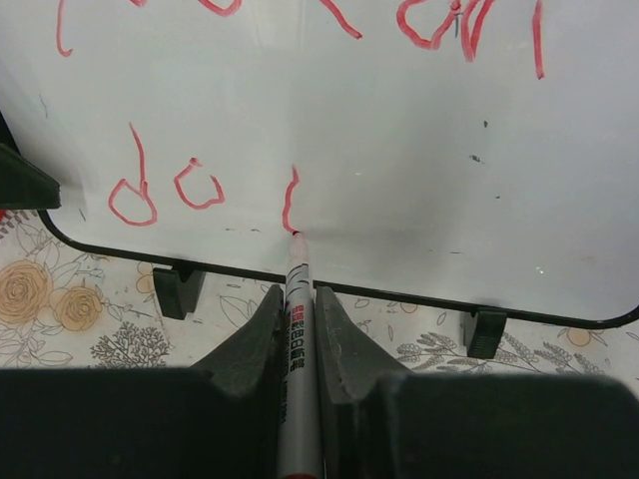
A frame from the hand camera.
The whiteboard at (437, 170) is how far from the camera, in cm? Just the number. 17.1
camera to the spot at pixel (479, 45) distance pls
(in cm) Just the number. 14.2
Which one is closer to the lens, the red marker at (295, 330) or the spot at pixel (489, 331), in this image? red marker at (295, 330)
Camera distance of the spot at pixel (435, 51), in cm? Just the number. 14.5
